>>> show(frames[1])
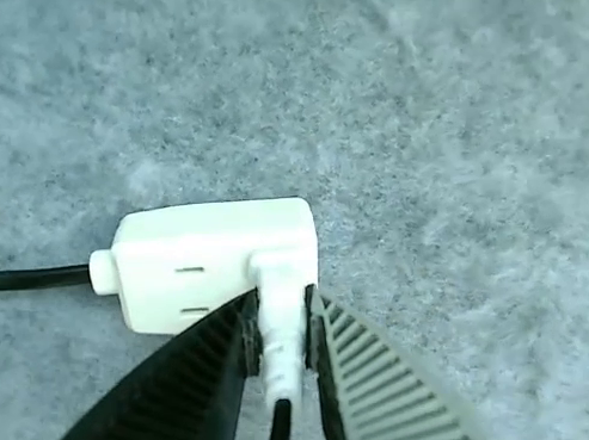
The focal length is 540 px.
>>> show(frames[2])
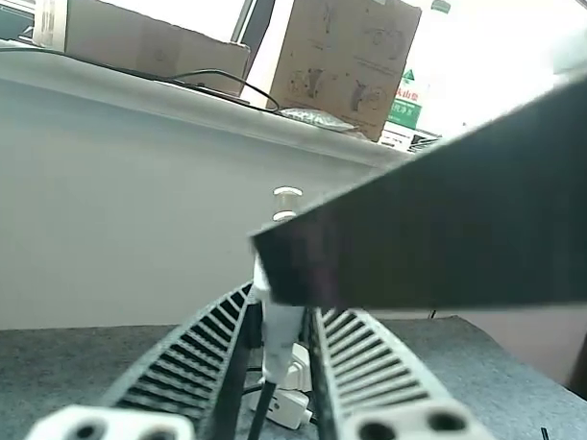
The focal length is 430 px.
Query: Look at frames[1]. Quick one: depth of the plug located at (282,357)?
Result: 119 millimeters
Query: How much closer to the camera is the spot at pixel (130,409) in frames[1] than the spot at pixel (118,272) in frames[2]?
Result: 380 millimeters
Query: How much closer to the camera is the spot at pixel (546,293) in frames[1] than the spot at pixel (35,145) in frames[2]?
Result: 250 millimeters
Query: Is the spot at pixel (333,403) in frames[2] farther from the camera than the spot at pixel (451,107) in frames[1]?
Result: no
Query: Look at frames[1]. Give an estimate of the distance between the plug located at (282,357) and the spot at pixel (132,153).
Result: 59 millimeters
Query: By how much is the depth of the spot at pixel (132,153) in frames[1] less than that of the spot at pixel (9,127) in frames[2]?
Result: 253 millimeters
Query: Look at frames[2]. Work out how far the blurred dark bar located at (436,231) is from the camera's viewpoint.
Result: 63 millimeters
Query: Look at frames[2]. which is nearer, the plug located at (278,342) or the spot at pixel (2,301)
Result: the plug located at (278,342)
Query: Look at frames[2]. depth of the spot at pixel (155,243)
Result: 480 millimeters
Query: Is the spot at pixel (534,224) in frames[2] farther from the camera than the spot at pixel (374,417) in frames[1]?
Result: no
